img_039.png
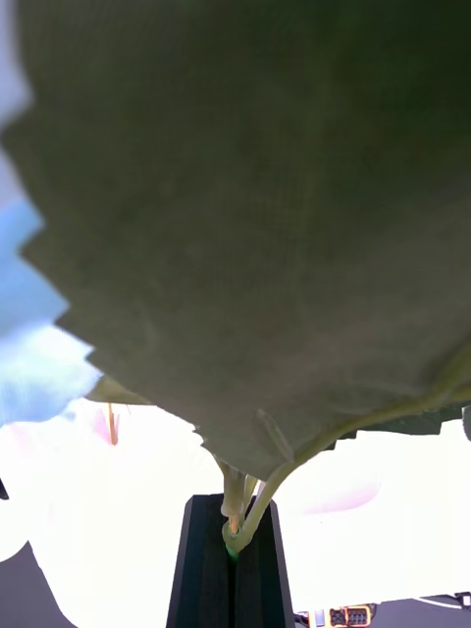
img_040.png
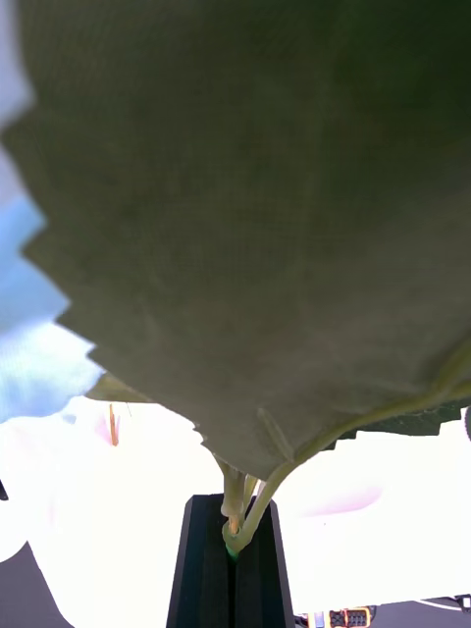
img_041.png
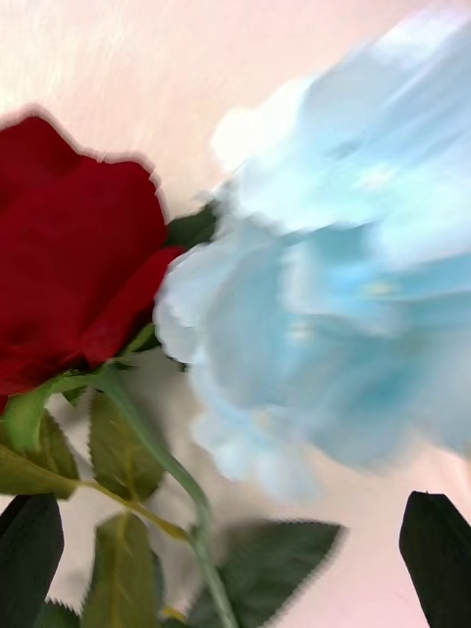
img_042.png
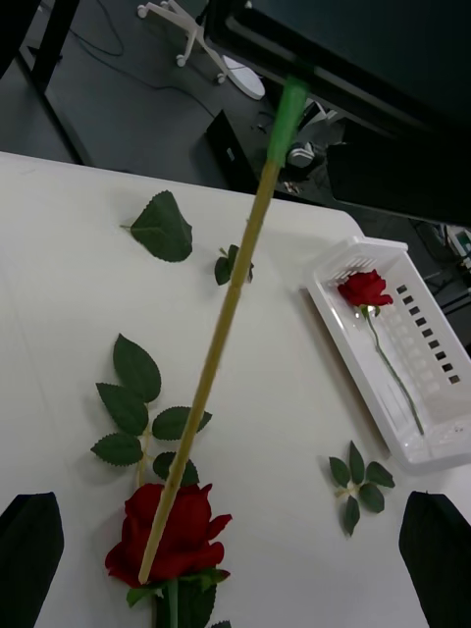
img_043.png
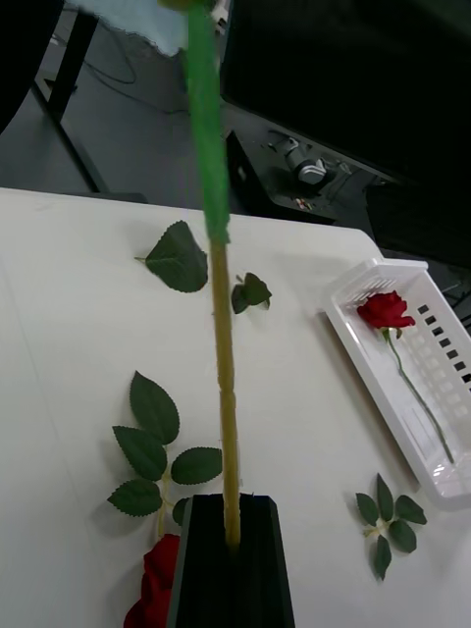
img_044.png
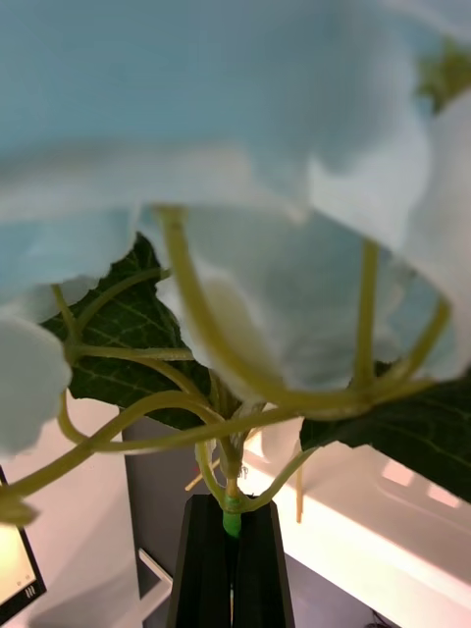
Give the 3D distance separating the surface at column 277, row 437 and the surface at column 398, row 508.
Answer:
~7.7 centimeters
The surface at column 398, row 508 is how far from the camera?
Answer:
~20.2 centimeters
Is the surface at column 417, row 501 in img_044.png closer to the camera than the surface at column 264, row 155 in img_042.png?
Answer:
yes
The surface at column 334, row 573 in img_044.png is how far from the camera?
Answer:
~38.9 centimeters
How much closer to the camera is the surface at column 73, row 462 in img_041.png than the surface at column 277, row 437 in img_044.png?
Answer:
8.4 centimeters
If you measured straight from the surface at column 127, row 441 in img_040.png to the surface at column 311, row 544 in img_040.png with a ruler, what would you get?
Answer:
~21.4 centimeters
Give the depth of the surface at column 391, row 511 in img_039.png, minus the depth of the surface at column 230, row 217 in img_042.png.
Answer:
-26.4 centimeters
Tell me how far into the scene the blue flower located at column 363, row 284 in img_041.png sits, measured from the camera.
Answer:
~7.2 centimeters
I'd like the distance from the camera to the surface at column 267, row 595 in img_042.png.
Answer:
~35.7 centimeters
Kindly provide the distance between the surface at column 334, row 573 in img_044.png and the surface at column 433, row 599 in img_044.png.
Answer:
~9.7 centimeters
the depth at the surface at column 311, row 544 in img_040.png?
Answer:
~38.8 centimeters
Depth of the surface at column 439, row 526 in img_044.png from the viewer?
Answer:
~19.1 centimeters
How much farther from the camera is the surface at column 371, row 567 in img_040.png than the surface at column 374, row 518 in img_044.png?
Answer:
18.8 centimeters
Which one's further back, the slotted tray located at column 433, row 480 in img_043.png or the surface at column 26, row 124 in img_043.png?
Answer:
the surface at column 26, row 124 in img_043.png
